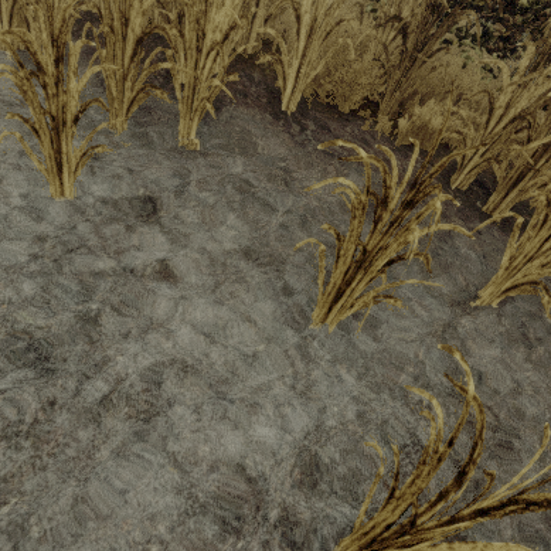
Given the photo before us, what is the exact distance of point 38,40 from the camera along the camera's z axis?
11.4ft

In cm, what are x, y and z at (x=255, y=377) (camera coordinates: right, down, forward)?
(-10, 49, 235)

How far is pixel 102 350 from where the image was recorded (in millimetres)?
2205

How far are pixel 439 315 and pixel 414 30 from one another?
257cm

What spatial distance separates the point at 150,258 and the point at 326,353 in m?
1.13

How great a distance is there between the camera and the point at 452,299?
3076 mm

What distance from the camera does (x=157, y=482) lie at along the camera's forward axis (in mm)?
1952

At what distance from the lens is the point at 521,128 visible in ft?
11.3

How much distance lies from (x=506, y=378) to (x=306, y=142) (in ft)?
7.45

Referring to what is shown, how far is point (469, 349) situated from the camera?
2.85 meters

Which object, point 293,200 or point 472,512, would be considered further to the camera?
point 293,200

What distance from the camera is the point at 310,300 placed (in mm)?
2740

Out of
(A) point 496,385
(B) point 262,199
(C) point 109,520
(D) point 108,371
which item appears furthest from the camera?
(B) point 262,199

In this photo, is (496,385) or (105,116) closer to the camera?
(496,385)

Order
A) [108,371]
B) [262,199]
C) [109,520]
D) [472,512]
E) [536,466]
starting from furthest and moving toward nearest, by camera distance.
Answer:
1. [262,199]
2. [536,466]
3. [108,371]
4. [109,520]
5. [472,512]

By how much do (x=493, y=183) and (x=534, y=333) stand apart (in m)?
1.67

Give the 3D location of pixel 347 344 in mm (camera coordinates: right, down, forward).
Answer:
(399, 369, 2625)

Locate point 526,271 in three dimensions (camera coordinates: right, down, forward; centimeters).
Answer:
(152, -5, 283)

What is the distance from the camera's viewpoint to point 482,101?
4.70 metres

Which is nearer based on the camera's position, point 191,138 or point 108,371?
point 108,371

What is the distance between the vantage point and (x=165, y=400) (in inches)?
84.7

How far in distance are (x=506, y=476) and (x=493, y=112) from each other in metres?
2.51

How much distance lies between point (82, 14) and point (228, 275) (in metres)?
3.41
